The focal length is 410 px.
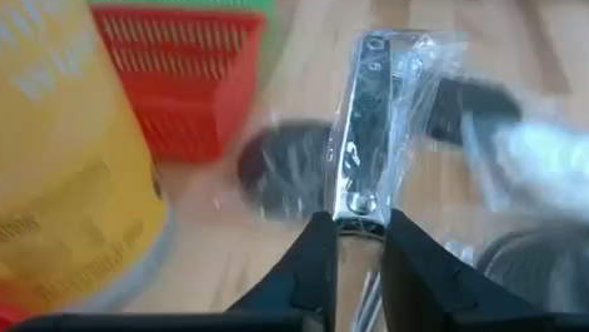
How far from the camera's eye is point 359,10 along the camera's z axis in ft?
1.34

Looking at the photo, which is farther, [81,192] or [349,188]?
[81,192]

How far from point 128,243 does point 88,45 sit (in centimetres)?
9.4

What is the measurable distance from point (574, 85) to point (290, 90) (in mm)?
226

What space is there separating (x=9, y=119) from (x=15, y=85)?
1.2cm

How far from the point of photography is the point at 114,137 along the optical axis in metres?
0.17

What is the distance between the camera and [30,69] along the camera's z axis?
0.434 feet

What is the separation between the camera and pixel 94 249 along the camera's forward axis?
186 millimetres

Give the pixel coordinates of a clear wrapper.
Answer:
[363,119]

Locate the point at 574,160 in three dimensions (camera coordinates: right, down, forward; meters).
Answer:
(0.154, -0.003, 0.209)

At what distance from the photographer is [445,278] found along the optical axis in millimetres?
67

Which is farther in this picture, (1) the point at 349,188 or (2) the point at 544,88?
(2) the point at 544,88

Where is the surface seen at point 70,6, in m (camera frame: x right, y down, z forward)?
(-0.075, -0.054, 0.141)

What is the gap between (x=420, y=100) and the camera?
0.418 feet

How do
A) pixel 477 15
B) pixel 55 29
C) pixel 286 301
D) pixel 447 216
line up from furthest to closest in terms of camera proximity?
1. pixel 477 15
2. pixel 447 216
3. pixel 55 29
4. pixel 286 301

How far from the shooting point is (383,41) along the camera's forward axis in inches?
5.41

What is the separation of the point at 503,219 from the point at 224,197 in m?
0.16

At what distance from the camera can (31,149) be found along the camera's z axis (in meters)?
0.14
